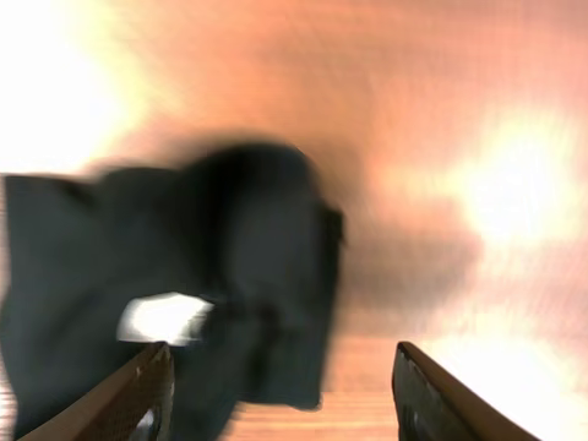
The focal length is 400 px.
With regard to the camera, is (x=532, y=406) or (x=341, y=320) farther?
(x=532, y=406)

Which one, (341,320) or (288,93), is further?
(341,320)

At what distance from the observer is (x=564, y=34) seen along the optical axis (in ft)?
0.920

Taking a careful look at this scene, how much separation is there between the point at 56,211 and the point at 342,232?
0.617 feet

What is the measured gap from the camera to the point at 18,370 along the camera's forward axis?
0.262 meters

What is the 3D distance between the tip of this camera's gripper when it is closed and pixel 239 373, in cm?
20.8

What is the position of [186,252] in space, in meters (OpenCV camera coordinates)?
(-0.072, 0.022, 0.265)

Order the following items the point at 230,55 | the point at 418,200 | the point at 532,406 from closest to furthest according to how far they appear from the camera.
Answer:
1. the point at 230,55
2. the point at 418,200
3. the point at 532,406

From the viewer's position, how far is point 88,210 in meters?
0.251

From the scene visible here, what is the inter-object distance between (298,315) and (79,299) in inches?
5.85

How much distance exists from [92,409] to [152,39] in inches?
9.30

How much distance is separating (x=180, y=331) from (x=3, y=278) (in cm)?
11.9

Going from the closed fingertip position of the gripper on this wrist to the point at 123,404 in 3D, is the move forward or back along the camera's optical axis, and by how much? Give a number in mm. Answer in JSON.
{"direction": "back", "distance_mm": 28}

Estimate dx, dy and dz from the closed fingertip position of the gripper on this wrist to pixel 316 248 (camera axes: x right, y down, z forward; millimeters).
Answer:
(18, -15, 182)

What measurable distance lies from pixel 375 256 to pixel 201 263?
4.82 inches

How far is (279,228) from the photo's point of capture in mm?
269

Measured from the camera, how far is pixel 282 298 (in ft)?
0.915

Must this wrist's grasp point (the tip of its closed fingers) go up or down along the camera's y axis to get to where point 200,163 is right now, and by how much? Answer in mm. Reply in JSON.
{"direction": "up", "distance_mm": 71}

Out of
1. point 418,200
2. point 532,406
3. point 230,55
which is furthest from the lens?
point 532,406

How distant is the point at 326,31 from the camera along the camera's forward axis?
0.257 m

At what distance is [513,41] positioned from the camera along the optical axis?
276 mm

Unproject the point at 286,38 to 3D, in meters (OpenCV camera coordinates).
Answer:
(-0.005, -0.116, 0.254)

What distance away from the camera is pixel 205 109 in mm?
254

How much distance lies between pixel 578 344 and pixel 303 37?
322 millimetres

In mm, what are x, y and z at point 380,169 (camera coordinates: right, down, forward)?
(60, -35, 277)

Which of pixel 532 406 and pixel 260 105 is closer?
pixel 260 105

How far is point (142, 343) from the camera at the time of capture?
27.1 centimetres
